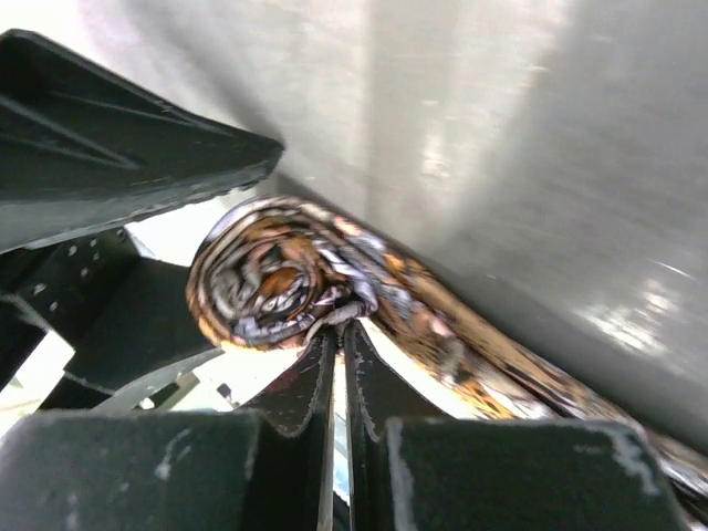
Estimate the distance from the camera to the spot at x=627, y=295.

The spot at x=627, y=295 has a depth from the camera of 0.076 m.

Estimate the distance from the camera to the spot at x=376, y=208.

The spot at x=376, y=208 has a depth from the camera of 0.111 m.

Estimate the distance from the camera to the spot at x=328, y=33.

The spot at x=328, y=33 has a depth from the camera of 0.083 m.

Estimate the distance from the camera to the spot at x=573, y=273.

The spot at x=573, y=273 has a depth from the camera of 0.081 m.

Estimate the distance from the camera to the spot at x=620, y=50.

The spot at x=620, y=50 has a depth from the camera of 0.053 m.

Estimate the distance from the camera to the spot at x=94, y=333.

The spot at x=94, y=333 has a depth from the camera of 0.175 m.

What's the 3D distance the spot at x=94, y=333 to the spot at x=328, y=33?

A straight line from the spot at x=94, y=333 to the spot at x=328, y=33 would be 0.153 m long.

